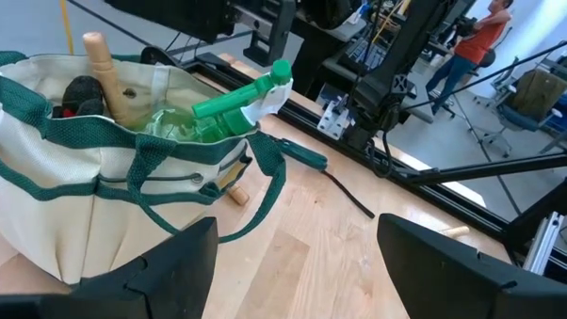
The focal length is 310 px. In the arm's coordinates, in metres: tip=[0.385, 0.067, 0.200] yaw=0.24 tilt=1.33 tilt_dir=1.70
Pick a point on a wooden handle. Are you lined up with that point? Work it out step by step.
Wooden handle: pixel (106, 65)
Spot straight below the gripper: below the image
Error right in the image ≈ -0.133 m
Error up in the image ≈ 0.171 m
Image right, in the arm's axes = (cos(yaw), sin(yaw)) = (cos(0.24), sin(0.24)) = (0.971, 0.238)
Image up, in the arm's axes = (-sin(yaw), cos(yaw)) = (-0.238, 0.971)
Move = error right * image right + error up * image up = -0.133 * (0.971, 0.238) + 0.171 * (-0.238, 0.971) = (-0.170, 0.134) m
Goal = tip + move = (0.385, 0.067) + (-0.170, 0.134) = (0.215, 0.201) m
Distance to move = sqrt((-0.170)^2 + 0.134^2) = 0.216 m
Lined up (within 0.02 m)? 0.216 >= 0.02, so no
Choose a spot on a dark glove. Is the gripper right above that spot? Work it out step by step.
Dark glove: pixel (80, 94)
Spot straight below the gripper: below the image
Error right in the image ≈ -0.140 m
Error up in the image ≈ 0.147 m
Image right, in the arm's axes = (cos(yaw), sin(yaw)) = (cos(0.24), sin(0.24)) = (0.971, 0.238)
Image up, in the arm's axes = (-sin(yaw), cos(yaw)) = (-0.238, 0.971)
Move = error right * image right + error up * image up = -0.140 * (0.971, 0.238) + 0.147 * (-0.238, 0.971) = (-0.171, 0.109) m
Goal = tip + move = (0.385, 0.067) + (-0.171, 0.109) = (0.214, 0.176) m
Distance to move = sqrt((-0.171)^2 + 0.109^2) = 0.203 m
Lined up (within 0.02 m)? 0.203 >= 0.02, so no
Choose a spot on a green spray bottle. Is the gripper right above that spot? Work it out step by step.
Green spray bottle: pixel (234, 106)
Spot straight below the gripper: below the image
Error right in the image ≈ -0.028 m
Error up in the image ≈ 0.138 m
Image right, in the arm's axes = (cos(yaw), sin(yaw)) = (cos(0.24), sin(0.24)) = (0.971, 0.238)
Image up, in the arm's axes = (-sin(yaw), cos(yaw)) = (-0.238, 0.971)
Move = error right * image right + error up * image up = -0.028 * (0.971, 0.238) + 0.138 * (-0.238, 0.971) = (-0.060, 0.127) m
Goal = tip + move = (0.385, 0.067) + (-0.060, 0.127) = (0.325, 0.194) m
Distance to move = sqrt((-0.060)^2 + 0.127^2) = 0.140 m
Lined up (within 0.02 m)? 0.140 >= 0.02, so no
